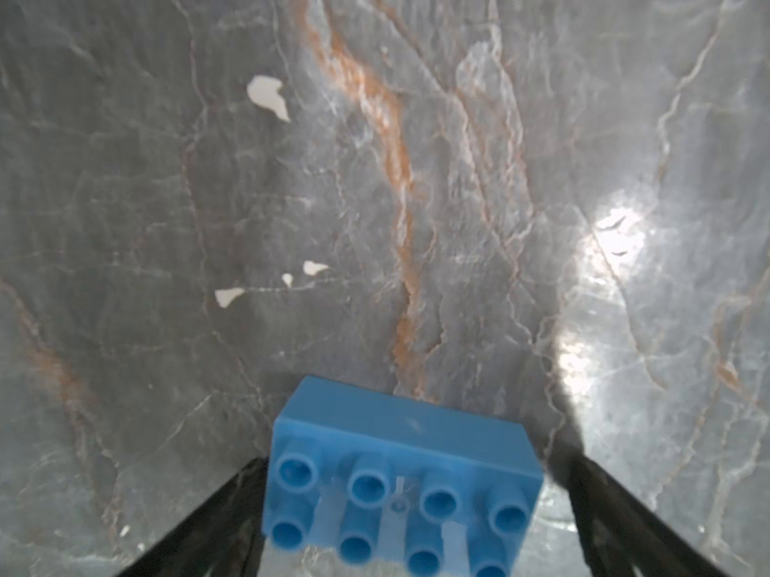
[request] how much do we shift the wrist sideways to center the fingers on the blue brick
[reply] Probably 0.5 cm left.
